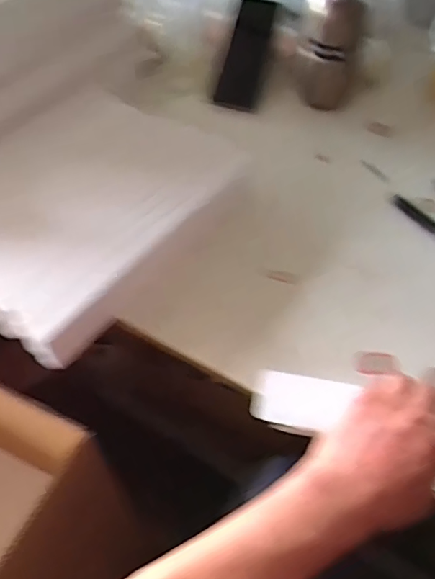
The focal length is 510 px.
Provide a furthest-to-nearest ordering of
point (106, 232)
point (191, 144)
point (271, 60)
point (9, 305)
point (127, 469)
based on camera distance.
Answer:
point (127, 469)
point (271, 60)
point (191, 144)
point (106, 232)
point (9, 305)

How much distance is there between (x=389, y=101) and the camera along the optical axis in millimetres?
840

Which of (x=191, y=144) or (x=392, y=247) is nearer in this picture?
(x=392, y=247)

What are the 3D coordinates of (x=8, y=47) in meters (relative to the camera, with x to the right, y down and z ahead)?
(-0.245, -0.282, 0.609)

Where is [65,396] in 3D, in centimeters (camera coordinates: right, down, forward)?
(-28.1, 19.9, 93.9)

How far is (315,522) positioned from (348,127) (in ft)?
1.696

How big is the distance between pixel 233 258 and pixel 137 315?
4.71 inches

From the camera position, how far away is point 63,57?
663 mm

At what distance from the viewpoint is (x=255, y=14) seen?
28.62 inches

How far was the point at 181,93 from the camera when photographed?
738 millimetres

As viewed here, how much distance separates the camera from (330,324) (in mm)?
512

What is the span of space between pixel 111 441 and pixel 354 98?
0.701 metres

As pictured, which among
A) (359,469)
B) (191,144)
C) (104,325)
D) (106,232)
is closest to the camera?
(359,469)

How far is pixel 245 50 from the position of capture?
2.396 feet

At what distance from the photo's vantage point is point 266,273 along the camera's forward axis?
0.539 m

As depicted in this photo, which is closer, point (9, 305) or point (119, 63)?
point (9, 305)

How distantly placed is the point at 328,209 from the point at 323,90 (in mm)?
186

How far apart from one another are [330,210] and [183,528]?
61.7cm

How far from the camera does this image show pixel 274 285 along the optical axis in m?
0.531

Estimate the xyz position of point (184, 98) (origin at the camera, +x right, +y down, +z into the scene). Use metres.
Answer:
(-0.048, -0.274, 0.741)

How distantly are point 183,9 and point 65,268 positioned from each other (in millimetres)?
461

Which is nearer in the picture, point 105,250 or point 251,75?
point 105,250

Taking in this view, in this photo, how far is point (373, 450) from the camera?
13.72 inches
